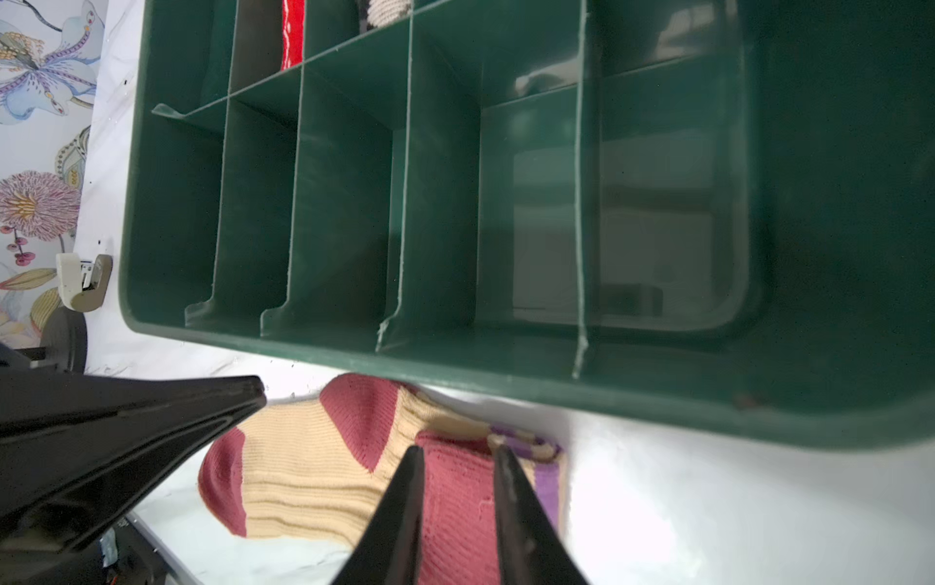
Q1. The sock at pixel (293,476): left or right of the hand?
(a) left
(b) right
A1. (a)

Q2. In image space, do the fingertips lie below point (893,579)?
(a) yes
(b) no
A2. (b)

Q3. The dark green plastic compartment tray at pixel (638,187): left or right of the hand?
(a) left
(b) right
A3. (b)

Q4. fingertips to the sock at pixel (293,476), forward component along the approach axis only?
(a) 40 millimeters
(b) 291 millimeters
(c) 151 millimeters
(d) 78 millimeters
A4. (d)

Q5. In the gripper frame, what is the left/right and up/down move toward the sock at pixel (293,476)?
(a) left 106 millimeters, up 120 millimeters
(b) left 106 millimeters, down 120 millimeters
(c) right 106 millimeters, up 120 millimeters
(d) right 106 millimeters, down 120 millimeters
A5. (b)

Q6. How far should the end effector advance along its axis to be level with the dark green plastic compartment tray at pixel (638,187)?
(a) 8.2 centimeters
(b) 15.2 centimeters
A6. (a)

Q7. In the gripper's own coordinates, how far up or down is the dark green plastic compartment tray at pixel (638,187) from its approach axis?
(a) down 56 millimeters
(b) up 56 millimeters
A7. (b)

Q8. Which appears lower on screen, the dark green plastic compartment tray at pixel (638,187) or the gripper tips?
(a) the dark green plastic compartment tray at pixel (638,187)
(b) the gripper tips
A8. (b)

